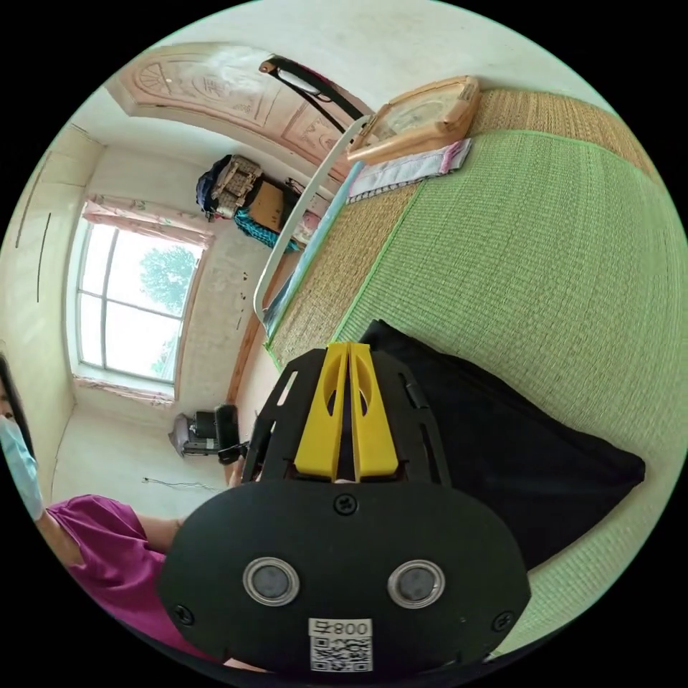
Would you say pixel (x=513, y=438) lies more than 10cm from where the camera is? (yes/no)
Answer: yes
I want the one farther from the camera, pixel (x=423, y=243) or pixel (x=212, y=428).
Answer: pixel (x=212, y=428)
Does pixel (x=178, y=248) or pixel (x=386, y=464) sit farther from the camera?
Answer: pixel (x=178, y=248)
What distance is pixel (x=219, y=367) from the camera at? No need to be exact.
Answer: approximately 339cm
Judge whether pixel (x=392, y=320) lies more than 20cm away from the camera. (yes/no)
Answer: yes
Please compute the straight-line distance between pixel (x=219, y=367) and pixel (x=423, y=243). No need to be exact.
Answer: approximately 405cm
